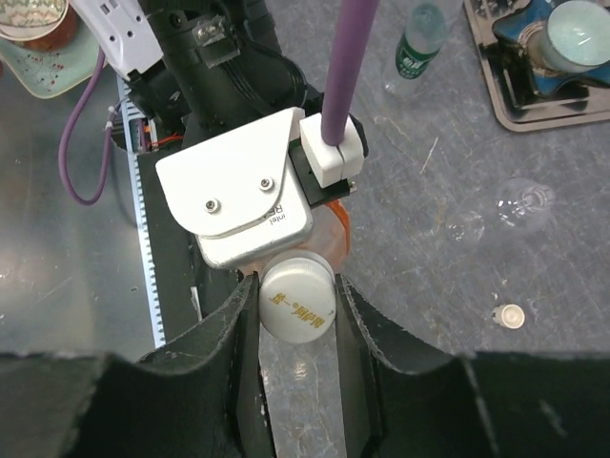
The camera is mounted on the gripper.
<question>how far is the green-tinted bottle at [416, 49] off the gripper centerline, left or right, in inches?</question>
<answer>right by 5.8</answer>
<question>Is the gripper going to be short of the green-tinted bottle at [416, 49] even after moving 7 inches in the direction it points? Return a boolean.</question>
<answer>True</answer>
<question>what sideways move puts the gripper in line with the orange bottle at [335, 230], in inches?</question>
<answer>right by 0.7</answer>
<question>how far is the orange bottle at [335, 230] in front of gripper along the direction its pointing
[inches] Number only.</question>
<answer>1.3</answer>
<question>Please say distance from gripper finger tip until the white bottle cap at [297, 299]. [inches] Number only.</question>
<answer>0.6</answer>
